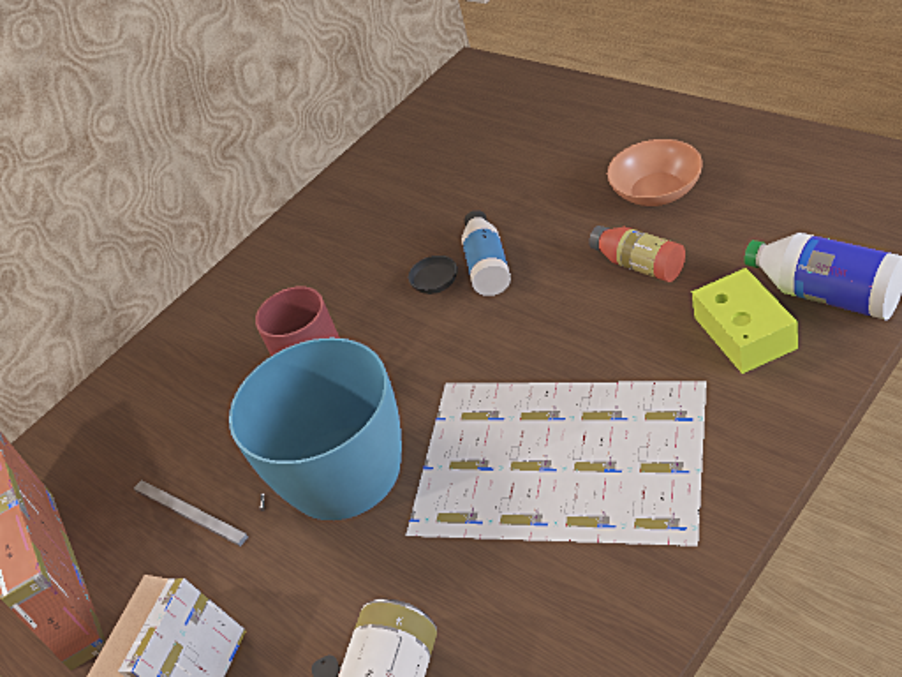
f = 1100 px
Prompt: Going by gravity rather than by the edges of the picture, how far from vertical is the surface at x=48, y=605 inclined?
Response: 0 degrees.

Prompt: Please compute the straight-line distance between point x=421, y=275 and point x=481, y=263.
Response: 11 cm.

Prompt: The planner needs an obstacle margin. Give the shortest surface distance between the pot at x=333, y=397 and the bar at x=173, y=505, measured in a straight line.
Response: 6 cm.

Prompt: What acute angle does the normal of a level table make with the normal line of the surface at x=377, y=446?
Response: 85 degrees.

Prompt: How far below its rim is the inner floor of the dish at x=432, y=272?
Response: 1 cm.

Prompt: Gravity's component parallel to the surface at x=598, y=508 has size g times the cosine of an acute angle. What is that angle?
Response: 90 degrees.

